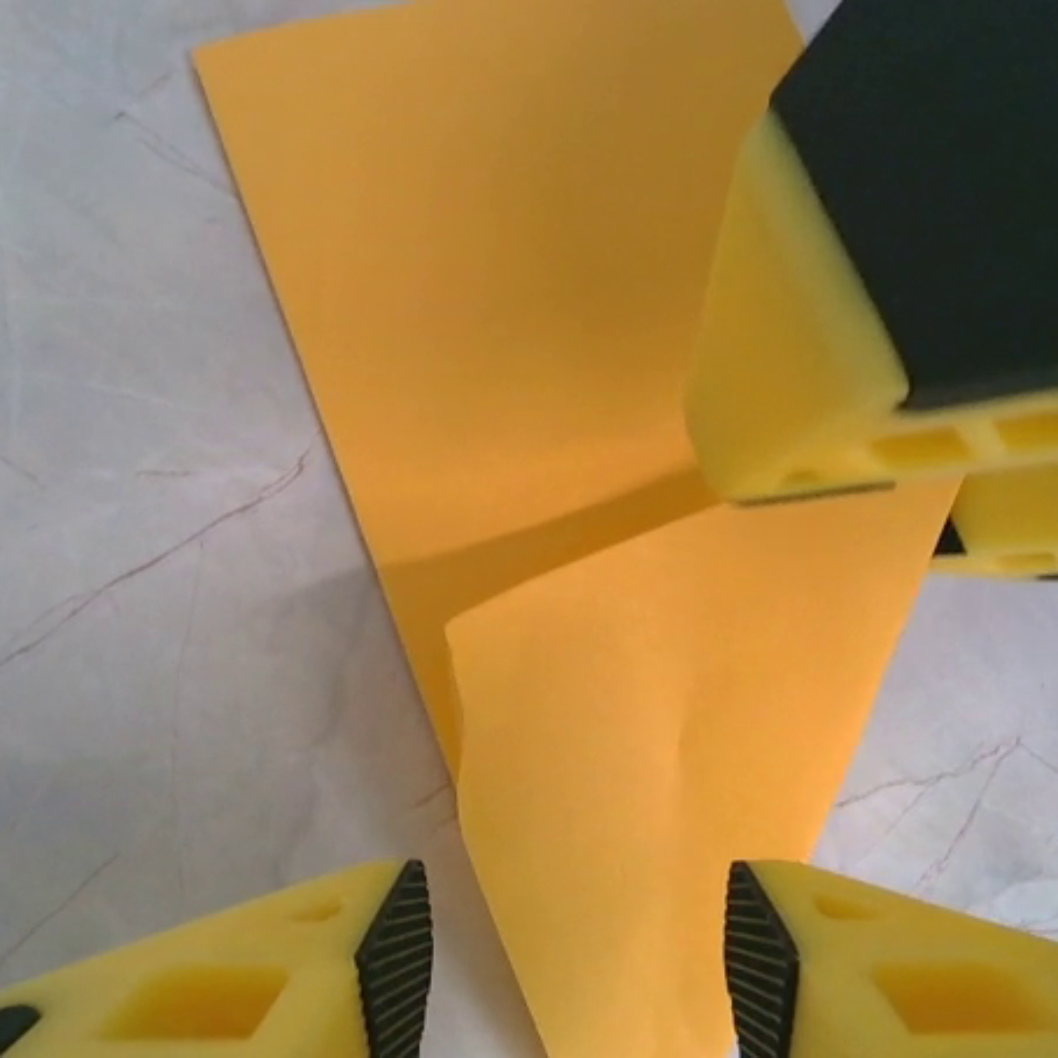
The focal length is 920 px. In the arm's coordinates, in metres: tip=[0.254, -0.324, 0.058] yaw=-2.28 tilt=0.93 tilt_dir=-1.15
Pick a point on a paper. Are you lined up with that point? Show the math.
Paper: pixel (481, 185)
Spot straight below the gripper: (431, 908)
Gap right in the image ≈ 0.001 m
Gap up in the image ≈ 0.121 m
Image right, in the arm's axes = (cos(yaw), sin(yaw)) = (cos(-2.28), sin(-2.28)) = (-0.651, -0.759)
Image up, in the arm's axes = (-sin(yaw), cos(yaw)) = (0.759, -0.651)
Move = gap right × image right + gap up × image up = 0.001 × (-0.651, -0.759) + 0.121 × (0.759, -0.651) = (0.091, -0.080) m
Goal = tip + move = (0.254, -0.324) + (0.091, -0.080) = (0.345, -0.404) m
Length of the move = √(0.091² + (-0.080)²) = 0.121 m
Lined up (within 0.02 m)? 0.121 ≥ 0.02, so no
